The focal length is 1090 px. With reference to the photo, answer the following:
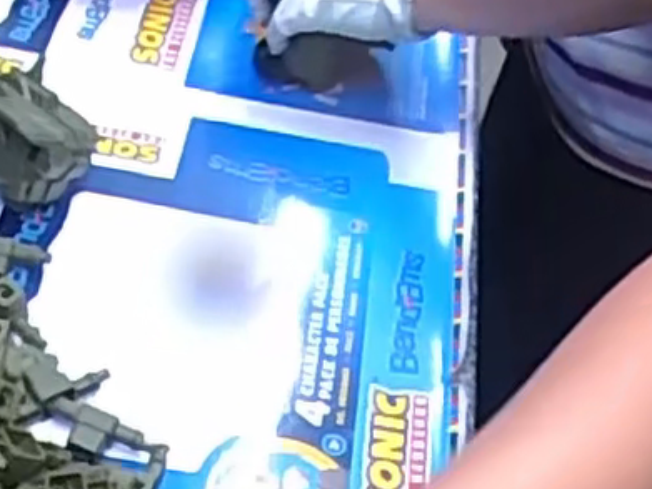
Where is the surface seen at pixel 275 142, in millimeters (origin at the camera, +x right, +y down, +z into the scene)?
(-36, -72, 775)

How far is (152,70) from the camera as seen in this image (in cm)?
79.9

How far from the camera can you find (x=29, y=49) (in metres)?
0.788

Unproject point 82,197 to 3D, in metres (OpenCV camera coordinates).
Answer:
(-0.162, -0.031, 0.711)

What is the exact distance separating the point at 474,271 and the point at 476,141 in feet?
0.395

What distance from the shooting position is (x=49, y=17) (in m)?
0.835

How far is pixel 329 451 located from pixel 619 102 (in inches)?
12.58

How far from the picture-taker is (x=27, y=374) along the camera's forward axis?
587 mm

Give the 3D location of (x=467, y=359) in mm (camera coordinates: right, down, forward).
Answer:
(84, 69, 665)

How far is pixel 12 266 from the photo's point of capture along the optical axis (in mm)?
640

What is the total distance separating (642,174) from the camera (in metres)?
0.767

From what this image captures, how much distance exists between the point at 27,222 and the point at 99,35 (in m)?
0.204

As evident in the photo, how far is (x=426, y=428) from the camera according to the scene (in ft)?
2.068

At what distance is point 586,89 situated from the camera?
2.481 feet

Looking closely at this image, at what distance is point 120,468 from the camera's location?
566mm
